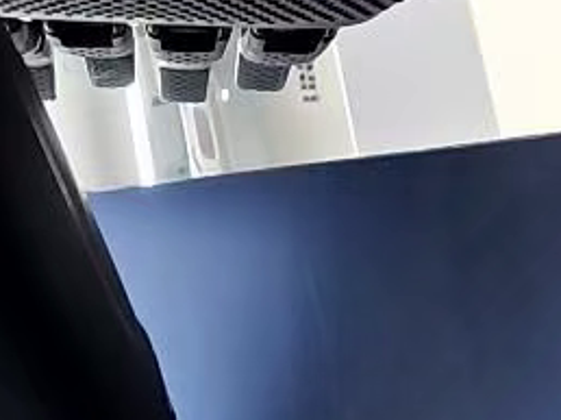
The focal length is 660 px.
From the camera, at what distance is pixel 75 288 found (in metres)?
0.06

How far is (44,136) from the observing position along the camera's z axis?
2.41 inches

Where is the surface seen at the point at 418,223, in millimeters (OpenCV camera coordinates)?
(23, 2, 121)

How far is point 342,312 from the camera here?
120mm

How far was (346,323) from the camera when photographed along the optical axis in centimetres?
12.0

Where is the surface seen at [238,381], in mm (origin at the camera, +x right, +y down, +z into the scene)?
(-8, 31, 121)

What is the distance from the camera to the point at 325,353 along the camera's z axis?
120 millimetres

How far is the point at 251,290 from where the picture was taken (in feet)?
0.40

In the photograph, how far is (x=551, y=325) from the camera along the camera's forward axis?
0.381ft

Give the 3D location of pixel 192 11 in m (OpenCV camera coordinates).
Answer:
(-0.011, -0.025, 0.080)

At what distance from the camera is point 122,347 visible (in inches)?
2.69

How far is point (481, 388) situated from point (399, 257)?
0.079 ft

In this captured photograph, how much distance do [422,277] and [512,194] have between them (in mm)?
20

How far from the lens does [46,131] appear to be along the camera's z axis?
6.1 centimetres
